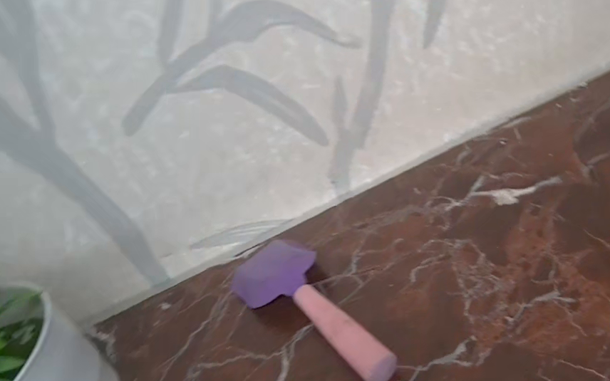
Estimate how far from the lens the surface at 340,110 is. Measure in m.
That's 0.506 m.
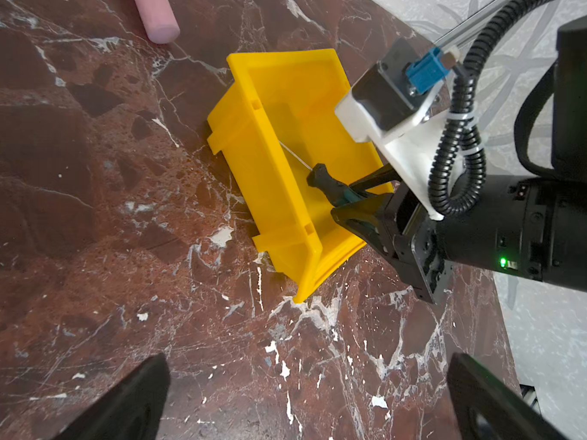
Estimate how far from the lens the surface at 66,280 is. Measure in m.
That's 0.187 m.
